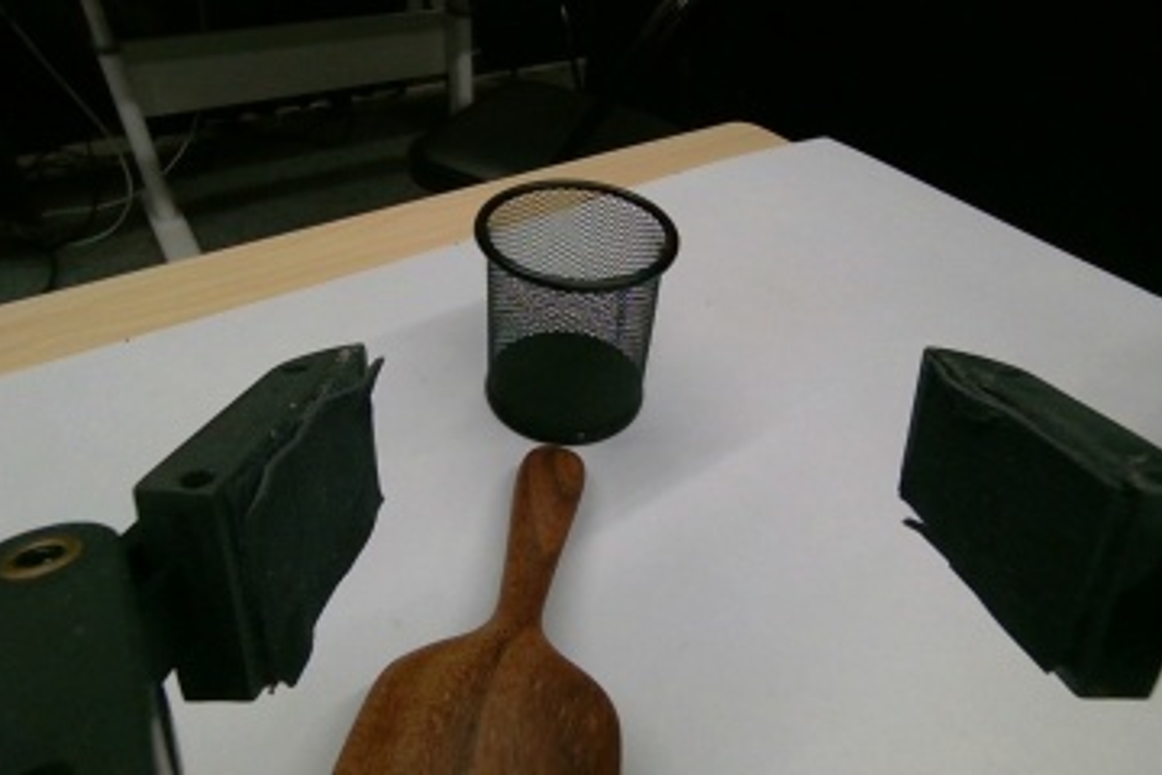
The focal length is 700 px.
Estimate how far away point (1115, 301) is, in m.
0.494
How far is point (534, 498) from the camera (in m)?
0.293
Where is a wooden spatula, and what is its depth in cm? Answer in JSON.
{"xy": [508, 679], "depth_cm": 21.7}
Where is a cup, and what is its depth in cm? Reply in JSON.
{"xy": [576, 305], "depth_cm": 28.9}
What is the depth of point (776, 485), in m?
0.340
